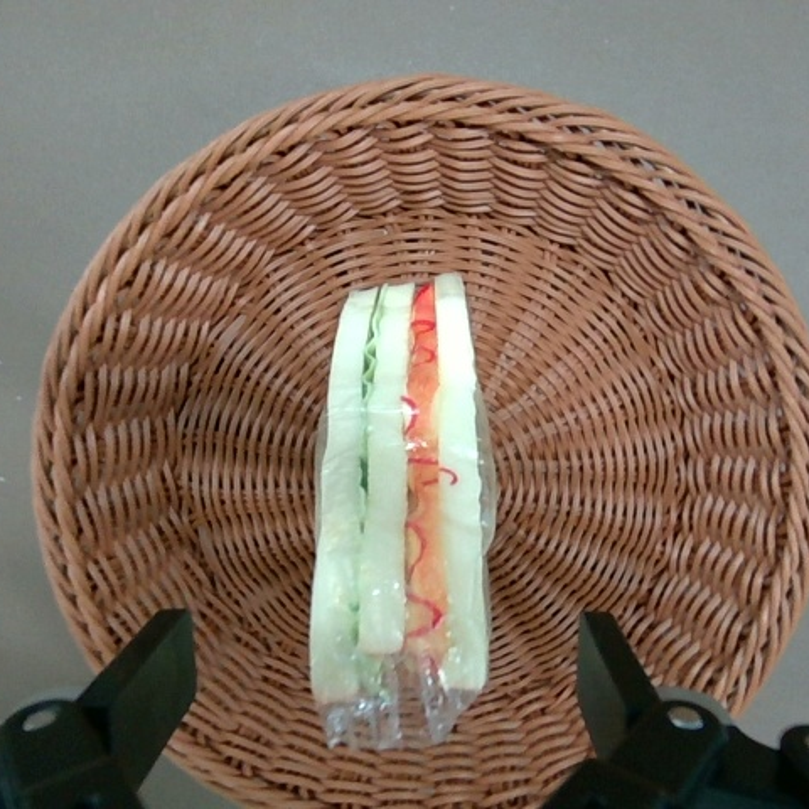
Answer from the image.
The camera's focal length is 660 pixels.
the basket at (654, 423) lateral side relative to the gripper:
Right.
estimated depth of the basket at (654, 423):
11 inches.
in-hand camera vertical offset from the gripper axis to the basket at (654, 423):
1 inch up.
